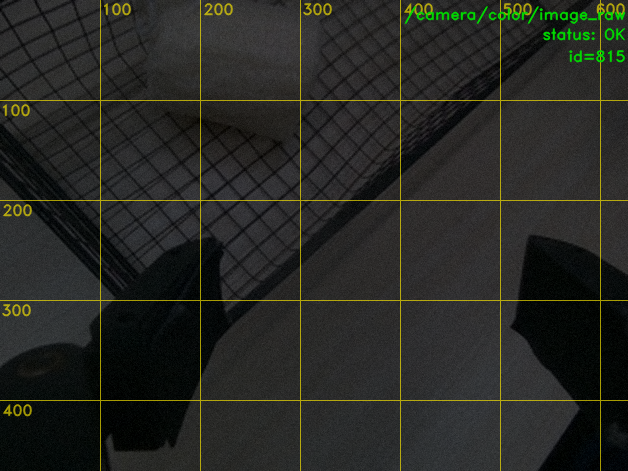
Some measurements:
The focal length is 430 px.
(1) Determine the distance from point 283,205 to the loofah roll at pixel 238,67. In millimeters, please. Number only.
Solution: 81
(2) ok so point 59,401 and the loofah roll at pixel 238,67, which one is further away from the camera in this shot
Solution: loofah roll at pixel 238,67
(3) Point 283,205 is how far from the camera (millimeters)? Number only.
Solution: 251
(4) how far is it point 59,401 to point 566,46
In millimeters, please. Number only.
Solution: 406
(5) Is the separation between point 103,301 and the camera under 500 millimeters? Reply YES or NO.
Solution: YES
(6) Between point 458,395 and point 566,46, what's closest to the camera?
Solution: point 458,395
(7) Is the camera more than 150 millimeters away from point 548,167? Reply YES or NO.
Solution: YES
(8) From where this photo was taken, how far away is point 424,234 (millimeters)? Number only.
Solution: 272
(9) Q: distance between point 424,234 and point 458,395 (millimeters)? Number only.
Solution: 102
